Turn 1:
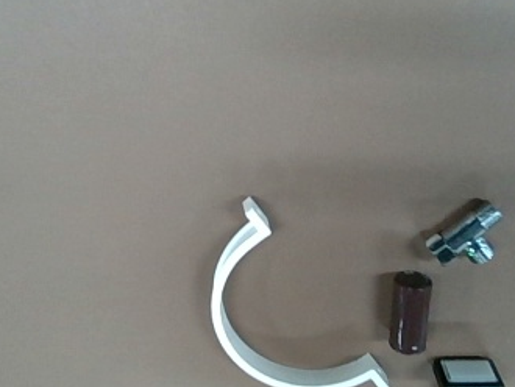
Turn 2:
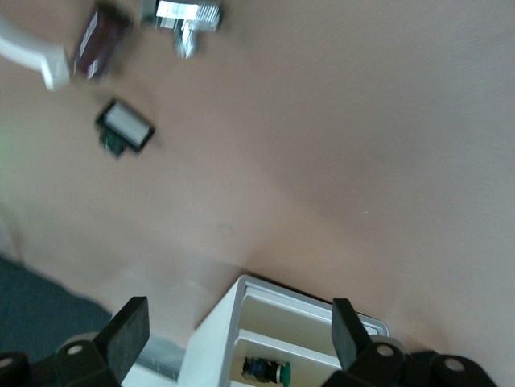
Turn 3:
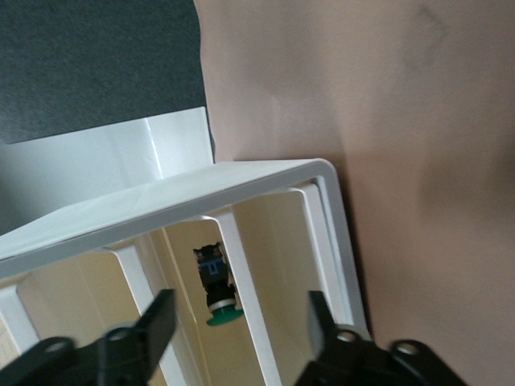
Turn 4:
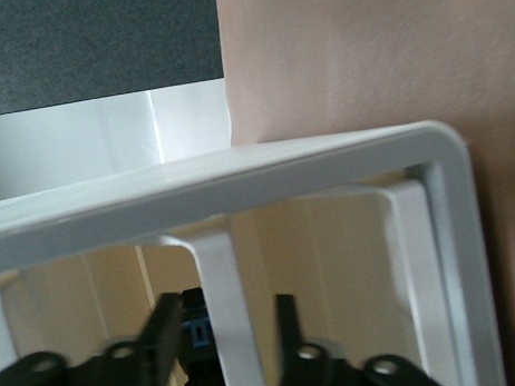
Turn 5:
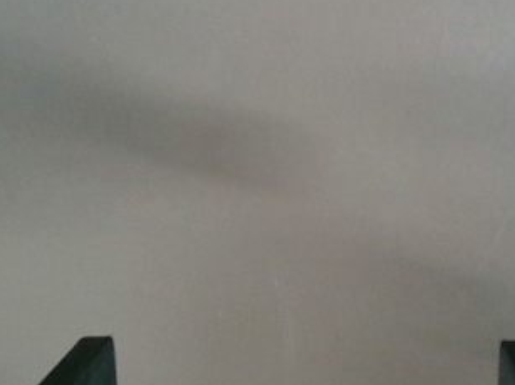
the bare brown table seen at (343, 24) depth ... 26.3 cm
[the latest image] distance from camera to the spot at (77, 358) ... 14.8 cm
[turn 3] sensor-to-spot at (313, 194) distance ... 23.5 cm
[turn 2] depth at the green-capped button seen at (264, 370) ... 52.2 cm
